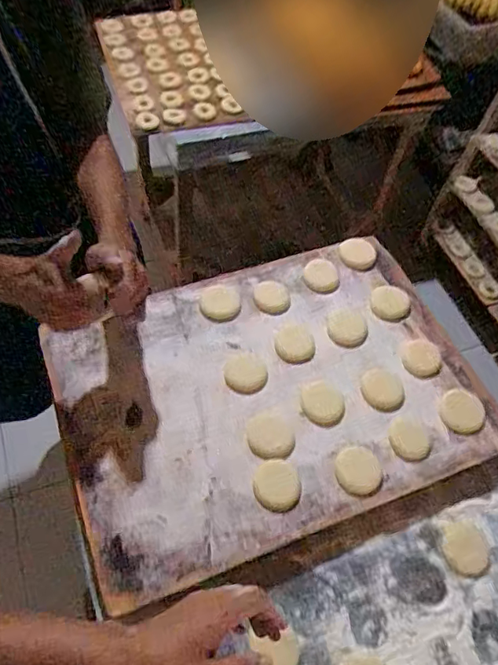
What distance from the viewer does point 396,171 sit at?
1.96 metres

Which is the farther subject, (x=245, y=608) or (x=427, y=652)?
(x=427, y=652)

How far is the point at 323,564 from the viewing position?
65.2cm

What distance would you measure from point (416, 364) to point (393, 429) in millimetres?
119

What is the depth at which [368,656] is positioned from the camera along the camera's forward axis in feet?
1.96

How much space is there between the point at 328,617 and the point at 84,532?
0.33 metres

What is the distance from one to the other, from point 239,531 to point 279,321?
336 mm

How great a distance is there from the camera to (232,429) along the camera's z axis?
0.70 meters

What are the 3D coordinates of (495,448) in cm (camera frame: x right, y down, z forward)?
(35.3, 16.7, 71.5)

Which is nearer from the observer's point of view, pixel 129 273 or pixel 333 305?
pixel 129 273

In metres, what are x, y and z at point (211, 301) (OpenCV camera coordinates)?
(-0.061, -0.049, 0.816)

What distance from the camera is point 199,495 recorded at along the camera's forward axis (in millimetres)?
646

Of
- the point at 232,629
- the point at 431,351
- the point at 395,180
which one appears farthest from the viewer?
the point at 395,180

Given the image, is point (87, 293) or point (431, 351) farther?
point (431, 351)

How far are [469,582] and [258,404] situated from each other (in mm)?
369

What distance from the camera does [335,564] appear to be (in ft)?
2.15

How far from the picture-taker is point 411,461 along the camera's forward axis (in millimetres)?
702

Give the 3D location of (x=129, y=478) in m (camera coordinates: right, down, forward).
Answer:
(-0.159, 0.194, 0.654)

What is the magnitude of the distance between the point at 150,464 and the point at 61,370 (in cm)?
20.2

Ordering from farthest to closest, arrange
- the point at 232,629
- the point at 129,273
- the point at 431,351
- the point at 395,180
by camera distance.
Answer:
the point at 395,180 → the point at 431,351 → the point at 129,273 → the point at 232,629

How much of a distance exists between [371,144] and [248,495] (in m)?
1.48

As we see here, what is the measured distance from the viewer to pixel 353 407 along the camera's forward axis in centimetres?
74.1

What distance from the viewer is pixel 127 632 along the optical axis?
0.47m
